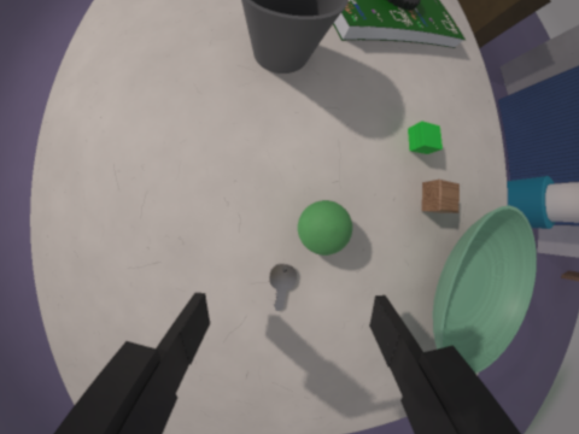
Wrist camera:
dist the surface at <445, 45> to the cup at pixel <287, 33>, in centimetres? ~25.2 cm
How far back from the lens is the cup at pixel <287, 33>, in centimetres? 12.1 cm from the camera.
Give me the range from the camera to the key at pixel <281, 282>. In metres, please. About 0.184 m from the camera.
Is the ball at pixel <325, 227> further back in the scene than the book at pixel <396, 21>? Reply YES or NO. NO
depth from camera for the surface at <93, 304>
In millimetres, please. The depth is 163 mm.
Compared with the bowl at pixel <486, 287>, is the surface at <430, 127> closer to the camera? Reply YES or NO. YES
